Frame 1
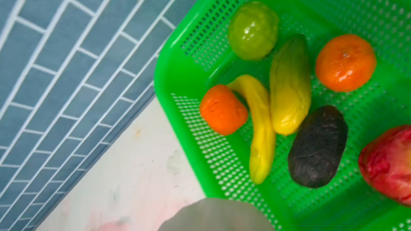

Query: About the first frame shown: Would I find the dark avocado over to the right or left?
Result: right
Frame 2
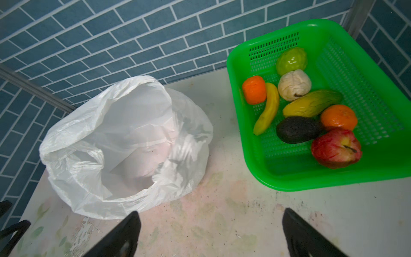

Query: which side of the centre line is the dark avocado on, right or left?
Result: right
